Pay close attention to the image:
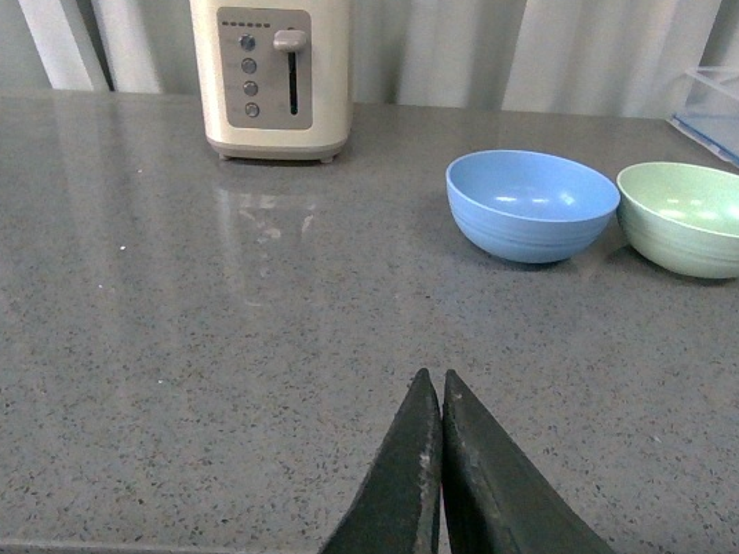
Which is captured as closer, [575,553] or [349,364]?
[575,553]

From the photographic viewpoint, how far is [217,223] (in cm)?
46.8

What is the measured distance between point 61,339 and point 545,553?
0.345 m

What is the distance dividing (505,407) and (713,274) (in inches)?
8.34

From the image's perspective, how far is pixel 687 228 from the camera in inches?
14.53

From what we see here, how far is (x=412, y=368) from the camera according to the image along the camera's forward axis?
1.063 feet

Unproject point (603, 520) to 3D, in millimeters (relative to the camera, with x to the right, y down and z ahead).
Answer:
(105, 109, 244)

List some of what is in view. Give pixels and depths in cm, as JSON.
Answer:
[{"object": "blue bowl", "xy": [531, 204], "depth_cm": 47.7}, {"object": "green bowl", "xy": [710, 218], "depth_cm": 45.7}]

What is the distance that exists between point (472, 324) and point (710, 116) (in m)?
0.546

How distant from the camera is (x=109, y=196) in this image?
0.509 metres

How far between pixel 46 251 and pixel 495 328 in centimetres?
34.1

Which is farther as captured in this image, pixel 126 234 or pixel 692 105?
pixel 692 105

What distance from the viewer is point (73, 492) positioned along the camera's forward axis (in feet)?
0.814

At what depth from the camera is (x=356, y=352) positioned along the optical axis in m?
0.335

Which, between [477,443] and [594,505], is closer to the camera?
[477,443]

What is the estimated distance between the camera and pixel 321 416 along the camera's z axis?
0.953 ft

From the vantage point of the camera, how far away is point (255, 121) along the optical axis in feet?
1.774

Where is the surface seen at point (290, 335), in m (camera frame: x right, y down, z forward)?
(-0.050, 0.037, 0.346)
